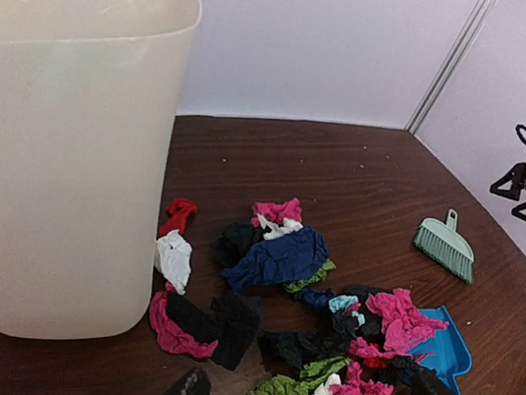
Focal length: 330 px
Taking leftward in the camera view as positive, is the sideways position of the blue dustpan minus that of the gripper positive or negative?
Negative
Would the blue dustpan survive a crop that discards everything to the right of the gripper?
No
